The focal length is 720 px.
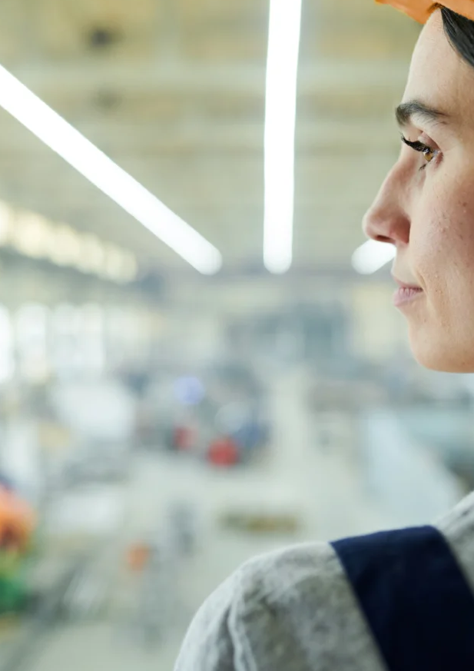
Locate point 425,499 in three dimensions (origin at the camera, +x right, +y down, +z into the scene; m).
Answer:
(1.67, 1.45, 6.39)

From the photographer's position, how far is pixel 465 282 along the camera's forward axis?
0.61m

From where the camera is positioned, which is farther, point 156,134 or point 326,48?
point 156,134

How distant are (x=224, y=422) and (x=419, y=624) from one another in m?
12.0

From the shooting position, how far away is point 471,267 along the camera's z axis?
0.60m

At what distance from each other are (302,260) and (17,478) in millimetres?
15771

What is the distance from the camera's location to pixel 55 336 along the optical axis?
15983mm

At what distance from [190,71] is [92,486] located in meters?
5.35

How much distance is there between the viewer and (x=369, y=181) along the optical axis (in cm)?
1175

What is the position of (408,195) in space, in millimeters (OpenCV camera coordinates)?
(171, -139, 716)

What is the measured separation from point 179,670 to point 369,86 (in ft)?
22.4

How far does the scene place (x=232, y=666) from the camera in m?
0.48

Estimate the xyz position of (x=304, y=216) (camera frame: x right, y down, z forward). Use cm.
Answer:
(136, -240, 1449)

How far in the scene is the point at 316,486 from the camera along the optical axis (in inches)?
382

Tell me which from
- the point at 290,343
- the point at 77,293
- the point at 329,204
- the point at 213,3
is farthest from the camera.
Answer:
the point at 290,343

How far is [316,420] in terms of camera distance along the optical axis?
584 inches

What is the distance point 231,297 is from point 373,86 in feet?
66.7

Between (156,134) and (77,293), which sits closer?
(156,134)

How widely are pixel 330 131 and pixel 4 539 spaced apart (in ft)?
19.0

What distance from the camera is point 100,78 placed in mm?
6241

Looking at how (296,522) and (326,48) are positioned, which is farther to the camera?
(296,522)

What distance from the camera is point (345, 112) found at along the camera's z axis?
819 centimetres

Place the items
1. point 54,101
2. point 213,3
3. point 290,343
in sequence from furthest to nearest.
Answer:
1. point 290,343
2. point 54,101
3. point 213,3
